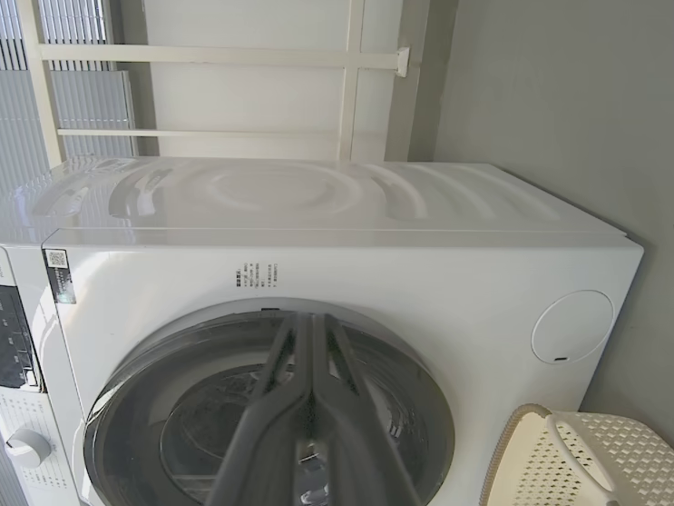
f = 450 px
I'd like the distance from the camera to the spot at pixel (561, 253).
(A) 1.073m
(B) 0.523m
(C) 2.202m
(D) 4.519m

B

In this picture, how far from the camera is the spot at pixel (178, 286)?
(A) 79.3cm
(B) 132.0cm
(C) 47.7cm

C

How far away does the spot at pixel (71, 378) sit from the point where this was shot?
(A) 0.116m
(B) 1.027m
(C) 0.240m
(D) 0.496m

D

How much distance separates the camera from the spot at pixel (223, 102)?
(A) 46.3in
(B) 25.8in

A

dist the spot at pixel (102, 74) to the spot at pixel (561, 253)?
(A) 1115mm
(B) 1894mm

A

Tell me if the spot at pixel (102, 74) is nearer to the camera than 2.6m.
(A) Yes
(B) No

A

